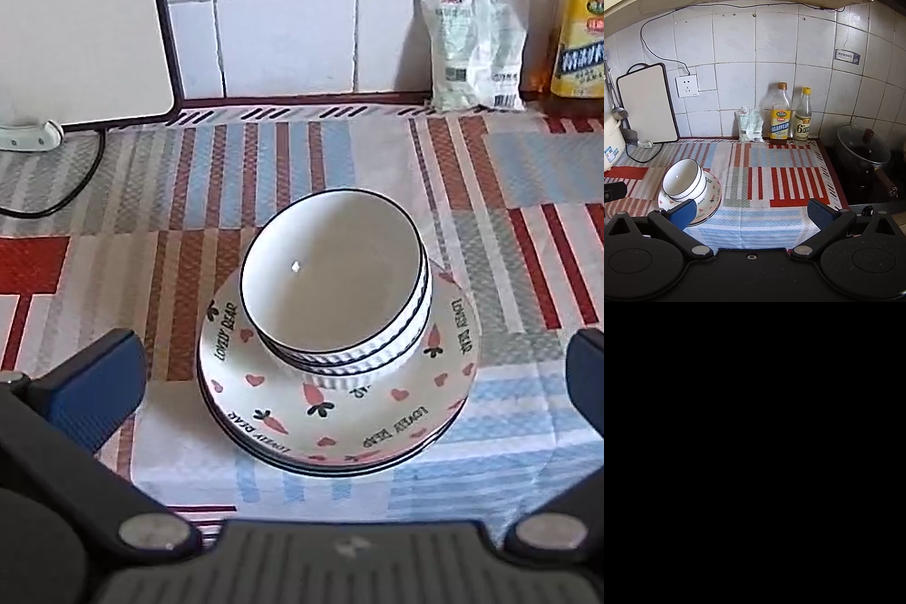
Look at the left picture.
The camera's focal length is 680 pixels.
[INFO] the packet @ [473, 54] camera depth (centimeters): 66.2
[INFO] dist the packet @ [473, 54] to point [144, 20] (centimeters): 34.5
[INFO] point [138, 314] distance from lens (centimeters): 55.5
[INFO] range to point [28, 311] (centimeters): 55.8
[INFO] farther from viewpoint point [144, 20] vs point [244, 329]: point [144, 20]
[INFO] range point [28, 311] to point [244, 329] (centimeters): 20.1
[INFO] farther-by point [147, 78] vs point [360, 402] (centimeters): 19.9
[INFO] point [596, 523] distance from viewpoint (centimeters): 6.4
